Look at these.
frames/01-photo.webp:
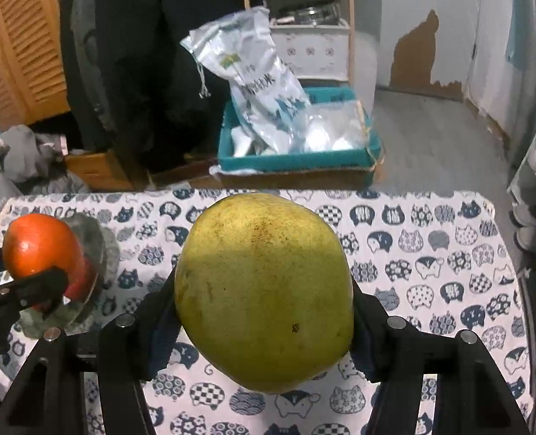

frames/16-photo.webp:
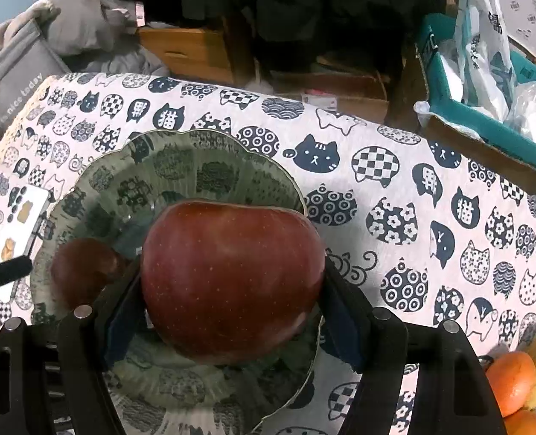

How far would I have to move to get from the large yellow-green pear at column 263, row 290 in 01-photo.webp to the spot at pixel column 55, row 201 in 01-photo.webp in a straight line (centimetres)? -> Straight line: 63.5 centimeters.
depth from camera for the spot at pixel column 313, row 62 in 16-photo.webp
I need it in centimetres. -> It's 60.0 centimeters away.
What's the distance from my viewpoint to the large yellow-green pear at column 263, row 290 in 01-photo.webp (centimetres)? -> Estimated at 6.8 centimeters.
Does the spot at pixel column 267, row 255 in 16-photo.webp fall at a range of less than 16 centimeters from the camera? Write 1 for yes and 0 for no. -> 1
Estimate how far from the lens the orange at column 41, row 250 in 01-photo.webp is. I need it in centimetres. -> Depth: 11.9 centimeters.
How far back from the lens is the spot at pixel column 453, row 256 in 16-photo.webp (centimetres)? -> 17.8 centimeters or so.
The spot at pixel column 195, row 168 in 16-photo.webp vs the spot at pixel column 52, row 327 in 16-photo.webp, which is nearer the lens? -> The closer one is the spot at pixel column 52, row 327 in 16-photo.webp.
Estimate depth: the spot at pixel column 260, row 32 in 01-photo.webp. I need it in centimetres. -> Looks like 51.3 centimeters.
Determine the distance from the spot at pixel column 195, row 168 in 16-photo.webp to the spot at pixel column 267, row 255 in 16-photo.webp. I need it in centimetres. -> About 16.1 centimeters.
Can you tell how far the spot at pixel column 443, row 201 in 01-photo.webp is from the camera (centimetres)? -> The depth is 37.2 centimeters.
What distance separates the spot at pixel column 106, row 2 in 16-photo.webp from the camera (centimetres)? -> I'd say 48.7 centimeters.
